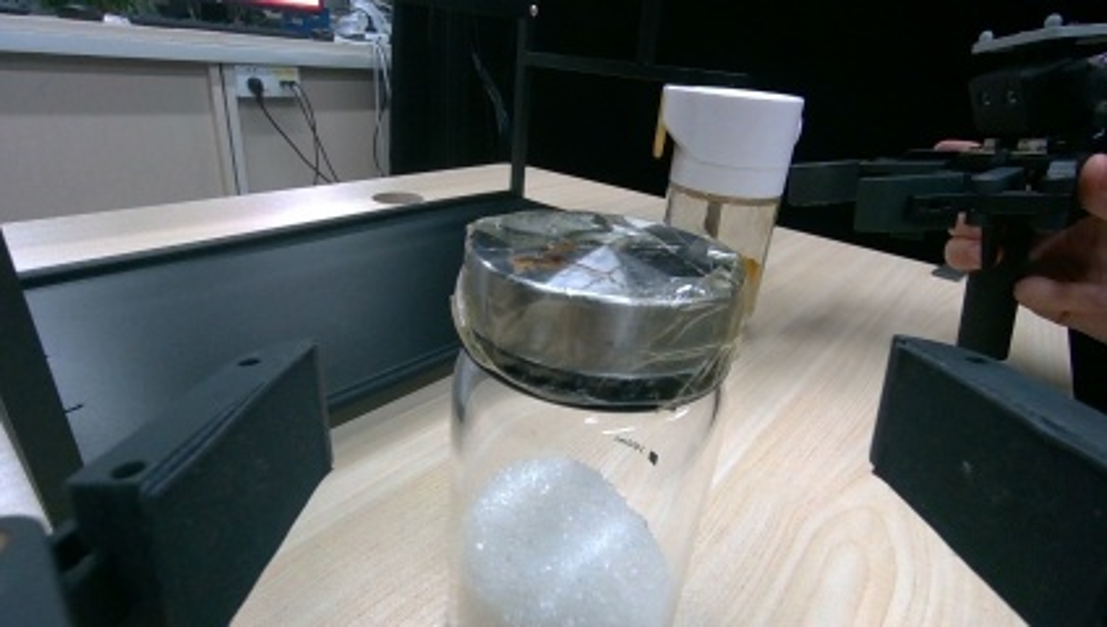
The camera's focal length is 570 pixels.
<question>Looking at the white lid seen at x=732, y=126, how wide is it (mm)? Return JSON.</question>
<answer>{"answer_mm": 58}</answer>
<question>Of the jar seen at x=596, y=296 and the white lid seen at x=732, y=126, which has the smaller depth? Return JSON.</question>
<answer>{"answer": "jar"}</answer>
